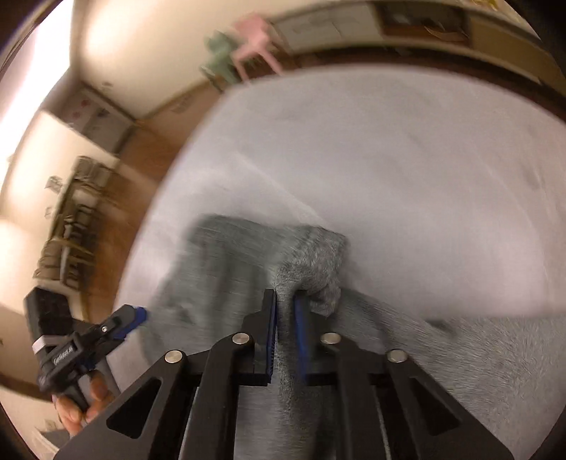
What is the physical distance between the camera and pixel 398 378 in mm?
54

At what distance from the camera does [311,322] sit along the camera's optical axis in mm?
90

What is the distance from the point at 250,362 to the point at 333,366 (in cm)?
2.9

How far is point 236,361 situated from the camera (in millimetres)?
67

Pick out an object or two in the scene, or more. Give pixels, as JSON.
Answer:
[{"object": "table", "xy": [389, 159]}, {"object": "grey cloth", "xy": [307, 262]}]

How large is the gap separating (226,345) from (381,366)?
5.6cm

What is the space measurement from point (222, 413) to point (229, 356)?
0.024 meters

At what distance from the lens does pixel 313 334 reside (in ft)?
0.267

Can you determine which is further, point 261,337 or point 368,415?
point 261,337

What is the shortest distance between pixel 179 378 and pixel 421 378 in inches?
3.14

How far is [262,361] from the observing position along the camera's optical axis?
69mm

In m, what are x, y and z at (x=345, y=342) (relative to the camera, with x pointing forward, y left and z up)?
(0.074, -0.023, -0.038)

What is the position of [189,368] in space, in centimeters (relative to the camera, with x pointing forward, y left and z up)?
(6.4, 3.4, -4.6)

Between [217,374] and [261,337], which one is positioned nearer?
[217,374]

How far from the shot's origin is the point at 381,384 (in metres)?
0.059

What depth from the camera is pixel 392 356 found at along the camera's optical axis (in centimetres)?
6.3

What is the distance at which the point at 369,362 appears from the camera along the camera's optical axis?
64mm
